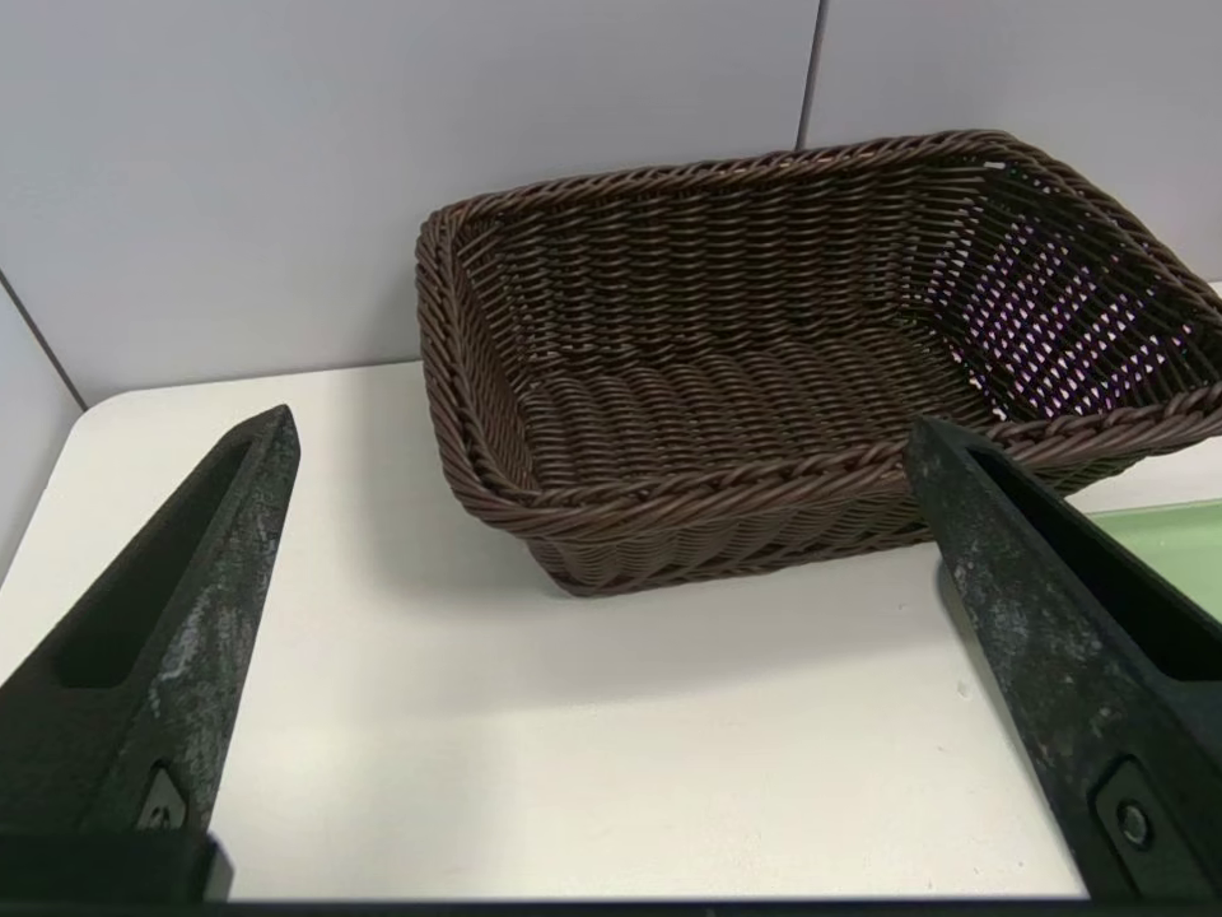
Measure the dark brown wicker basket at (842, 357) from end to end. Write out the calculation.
Physical size ≈ 29.7 cm
Endpoints: (429, 410), (1217, 295)
Size in the image = √((1217 − 429)² + (410 − 295)²) = 796 px
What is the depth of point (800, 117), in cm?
38.5
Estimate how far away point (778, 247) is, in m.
0.41
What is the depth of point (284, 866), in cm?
28.6
